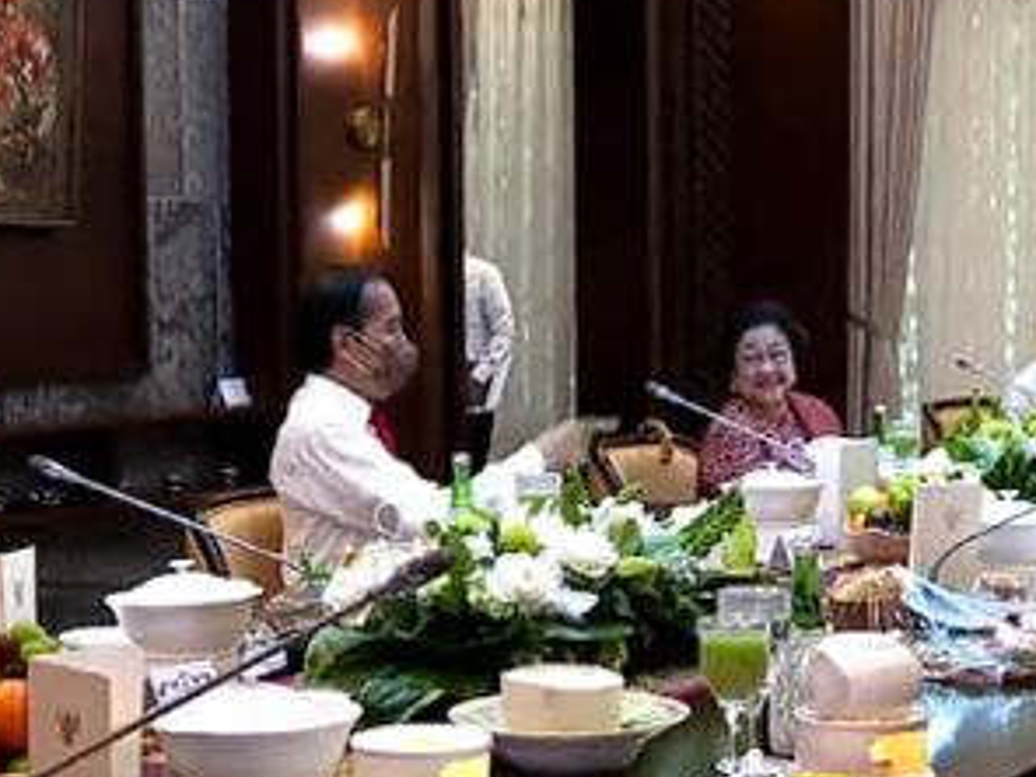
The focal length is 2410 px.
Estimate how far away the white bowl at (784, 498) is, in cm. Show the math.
Edges: (737, 491), (820, 491)
Physical span ≈ 13.9 cm
Apparent span = 820 - 737 = 83 px
Depth = focal length · physical span / apparent span = 2410 · 13.9 / 83 = 403.6 cm
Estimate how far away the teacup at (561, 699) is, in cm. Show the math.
Edges: (499, 694), (624, 694)
Physical span ≈ 12.7 cm
Apparent span = 624 - 499 = 125 px
Depth = focal length · physical span / apparent span = 2410 · 12.7 / 125 = 244.9 cm
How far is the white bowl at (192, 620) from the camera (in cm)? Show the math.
Edges: (106, 603), (257, 603)
Physical span ≈ 18.2 cm
Apparent span = 257 - 106 = 151 px
Depth = focal length · physical span / apparent span = 2410 · 18.2 / 151 = 290.5 cm
